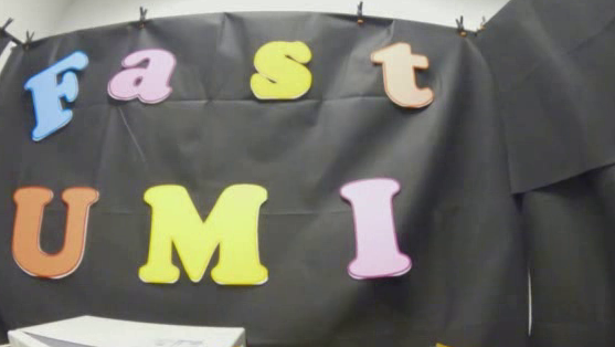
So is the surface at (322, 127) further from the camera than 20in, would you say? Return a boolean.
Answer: true
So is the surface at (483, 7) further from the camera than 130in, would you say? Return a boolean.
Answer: false
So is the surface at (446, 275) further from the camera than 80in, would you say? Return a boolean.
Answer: false
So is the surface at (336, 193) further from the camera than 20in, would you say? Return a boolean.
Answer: true
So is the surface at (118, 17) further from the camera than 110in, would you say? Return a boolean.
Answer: false
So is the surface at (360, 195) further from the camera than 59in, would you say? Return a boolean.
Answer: false
